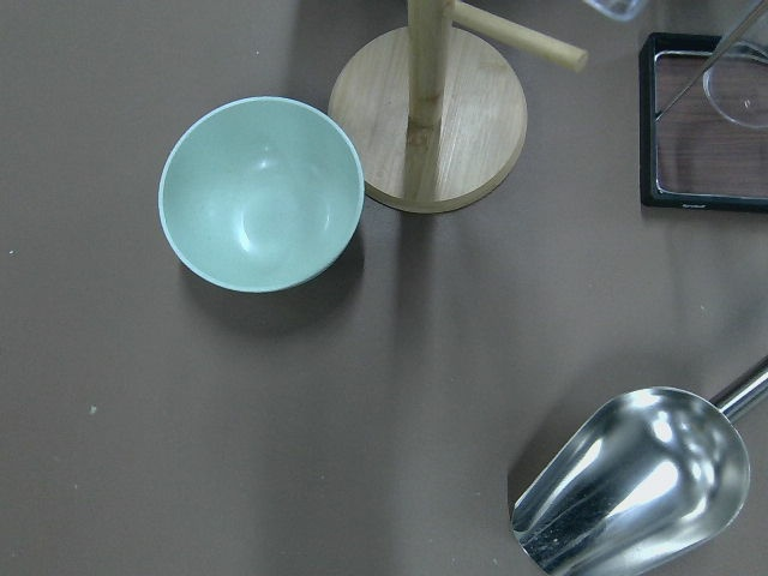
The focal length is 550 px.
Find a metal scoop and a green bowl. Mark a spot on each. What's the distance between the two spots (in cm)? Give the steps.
Metal scoop: at (636, 478), depth ≈ 34.5 cm
Green bowl: at (262, 192), depth ≈ 41.1 cm
Difference in the image plane ≈ 31.1 cm
Depth difference = 41.1 - 34.5 = 6.6 cm
Straight-line distance = √(difference in the image plane² + depth difference²) = √(31.1² + 6.6²) = 31.8 cm
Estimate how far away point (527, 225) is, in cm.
41.0
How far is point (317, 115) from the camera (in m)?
0.374
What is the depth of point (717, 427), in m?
0.337
